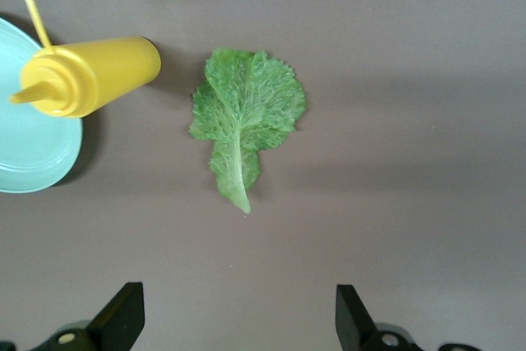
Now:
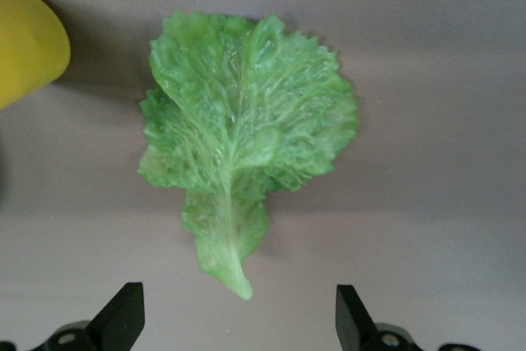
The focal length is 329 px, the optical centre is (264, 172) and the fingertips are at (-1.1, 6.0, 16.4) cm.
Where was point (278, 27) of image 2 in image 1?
[264, 55]
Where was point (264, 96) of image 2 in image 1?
[258, 88]
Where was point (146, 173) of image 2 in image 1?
[193, 132]
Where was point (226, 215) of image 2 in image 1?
[237, 155]
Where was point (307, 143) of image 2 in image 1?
[280, 114]
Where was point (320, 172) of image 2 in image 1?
[287, 130]
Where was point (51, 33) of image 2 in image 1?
[152, 60]
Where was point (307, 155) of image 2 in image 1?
[280, 120]
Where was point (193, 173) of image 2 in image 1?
[219, 131]
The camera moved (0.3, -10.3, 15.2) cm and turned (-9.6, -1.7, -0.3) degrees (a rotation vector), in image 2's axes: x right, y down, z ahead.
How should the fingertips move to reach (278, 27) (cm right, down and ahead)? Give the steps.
In image 1: (264, 55)
Lens distortion: small
Without the rotation = (264, 55) rotated by (9.6, 1.7, 0.3) degrees = (275, -12)
Disparity in y = -12 - 27 = -39 px
Pixels from centre = -12 - 172 = -184 px
Depth = (focal length * move down - pixels from centre * move ahead) / disparity = (329 * (-10.3) - (-184) * 15.2) / (-39) = (-3388.7 - (-2796.8)) / (-39) = -591.9 / (-39) = 15.2 cm
Right of the camera = (x - centre x) * depth / focal length = (278 - 264) * 15.2 / 329 = 0.6 cm
Down from the camera = (y - centre y) * depth / focal length = (27 - 172) * 15.2 / 329 = -6.7 cm
From the fingertips = (right, down, depth) - fingertips = (0.6, -6.7, 15.2) - (-1.1, 6.0, 16.4) = (1.7, -12.7, -1.2) cm
Between the fingers? no
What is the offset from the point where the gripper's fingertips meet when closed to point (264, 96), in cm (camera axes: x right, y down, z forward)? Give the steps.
In image 1: (258, 88)
Lens distortion: small
Without the rotation = (258, 88) rotated by (9.6, 1.7, 0.3) degrees = (268, 26)
Disparity in y = 26 - 96 = -70 px
Pixels from centre = 26 - 172 = -146 px
Depth = (focal length * move down - pixels from centre * move ahead) / disparity = (329 * (-10.3) - (-146) * 15.2) / (-70) = (-3388.7 - (-2219.2)) / (-70) = -1169.5 / (-70) = 16.7 cm
Right of the camera = (x - centre x) * depth / focal length = (264 - 264) * 16.7 / 329 = 0.0 cm
Down from the camera = (y - centre y) * depth / focal length = (96 - 172) * 16.7 / 329 = -3.9 cm
From the fingertips = (right, down, depth) - fingertips = (0.0, -3.9, 16.7) - (-1.1, 6.0, 16.4) = (1.1, -9.9, 0.3) cm
Between the fingers? no
